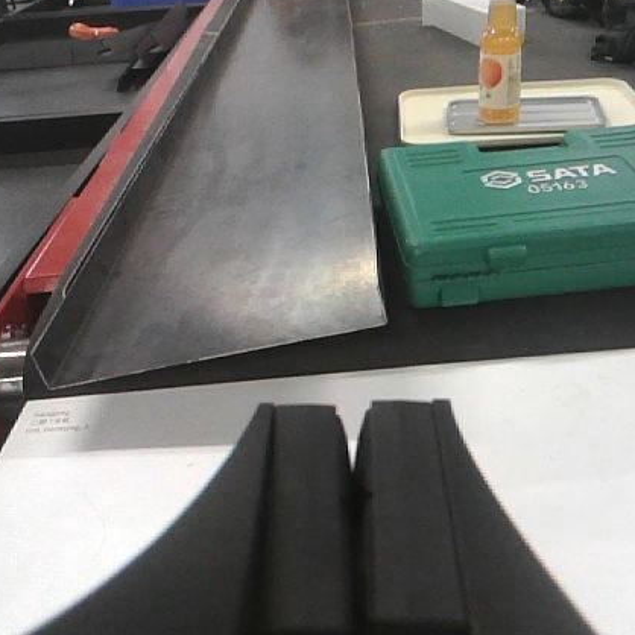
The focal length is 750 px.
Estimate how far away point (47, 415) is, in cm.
68.5
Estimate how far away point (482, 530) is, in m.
0.087
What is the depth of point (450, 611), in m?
0.074
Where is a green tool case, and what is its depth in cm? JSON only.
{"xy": [614, 207], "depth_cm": 71.8}
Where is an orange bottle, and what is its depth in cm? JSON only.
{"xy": [502, 40], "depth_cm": 107.4}
